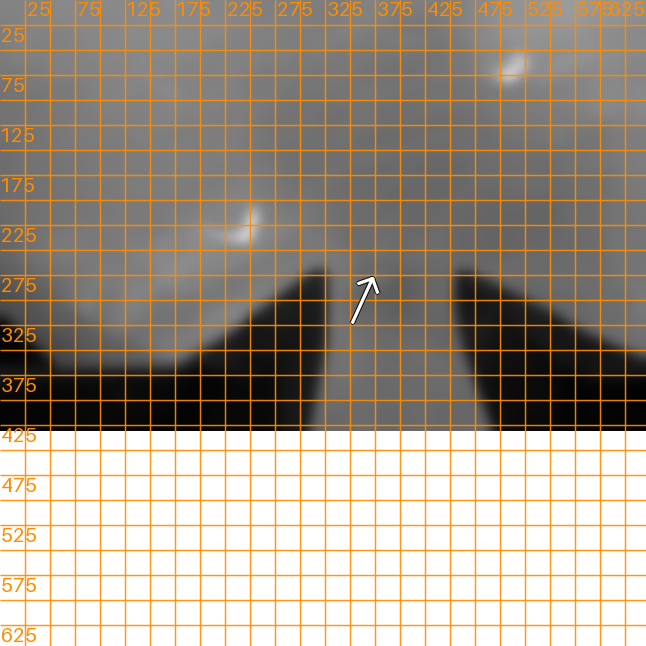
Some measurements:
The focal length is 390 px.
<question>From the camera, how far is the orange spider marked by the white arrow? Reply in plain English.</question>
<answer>The picture puts the orange spider marked by the white arrow at a depth of 12.7 cm.</answer>
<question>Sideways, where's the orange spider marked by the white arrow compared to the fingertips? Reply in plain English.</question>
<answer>Compared with the fingertips, the orange spider marked by the white arrow sits off to the side by 0.5 cm left.</answer>
